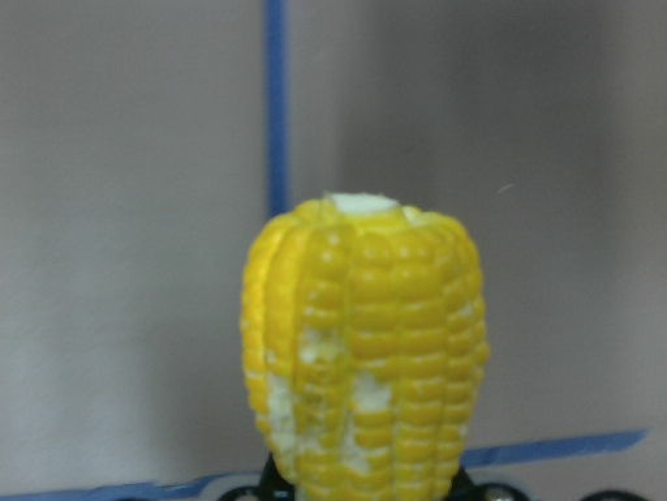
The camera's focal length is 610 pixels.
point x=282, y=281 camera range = 11.9 cm.
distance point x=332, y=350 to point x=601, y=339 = 23.5 cm.
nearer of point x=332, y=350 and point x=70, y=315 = Point x=332, y=350.
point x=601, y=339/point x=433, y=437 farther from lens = Point x=601, y=339.
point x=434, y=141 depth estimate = 28.0 cm.
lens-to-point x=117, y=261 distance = 27.1 cm.
